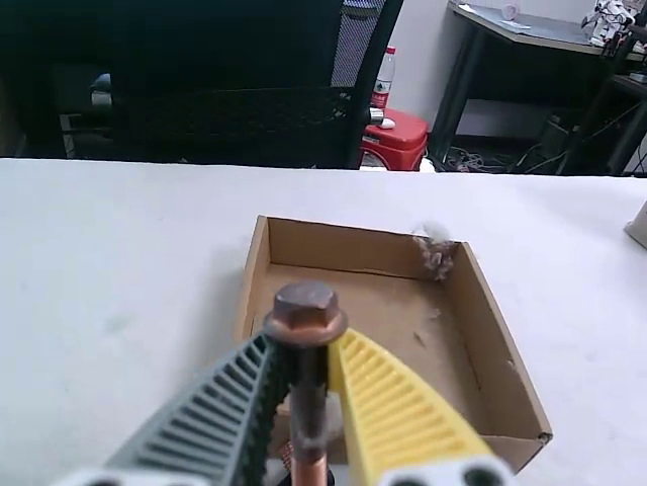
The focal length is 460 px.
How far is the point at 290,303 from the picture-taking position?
10.8cm

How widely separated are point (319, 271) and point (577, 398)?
0.185 meters

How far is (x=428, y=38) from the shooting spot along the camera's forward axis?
1.856 m

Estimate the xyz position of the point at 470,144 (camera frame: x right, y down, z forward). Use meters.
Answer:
(0.666, -0.466, 2.082)

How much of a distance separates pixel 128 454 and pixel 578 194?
0.556 metres

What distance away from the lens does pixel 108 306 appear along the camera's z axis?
27.3 centimetres

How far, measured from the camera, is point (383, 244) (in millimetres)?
335

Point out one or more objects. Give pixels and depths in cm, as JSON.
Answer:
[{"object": "bolt", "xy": [306, 313], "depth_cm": 10.7}, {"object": "cardboard box", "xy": [354, 249], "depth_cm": 33.5}, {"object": "table", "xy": [112, 253], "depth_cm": 30.8}]

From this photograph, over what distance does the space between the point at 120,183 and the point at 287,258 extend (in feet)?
0.507

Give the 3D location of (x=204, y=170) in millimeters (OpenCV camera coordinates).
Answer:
(-107, -68, 409)

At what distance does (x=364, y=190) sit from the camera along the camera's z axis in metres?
0.435

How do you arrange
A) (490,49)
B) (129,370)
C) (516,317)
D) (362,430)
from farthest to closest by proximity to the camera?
1. (490,49)
2. (516,317)
3. (129,370)
4. (362,430)

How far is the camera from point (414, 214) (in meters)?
0.420

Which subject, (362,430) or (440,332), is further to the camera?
(440,332)

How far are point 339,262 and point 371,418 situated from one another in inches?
9.78

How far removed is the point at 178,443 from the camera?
83mm

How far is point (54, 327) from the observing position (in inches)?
10.04

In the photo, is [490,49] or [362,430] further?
[490,49]
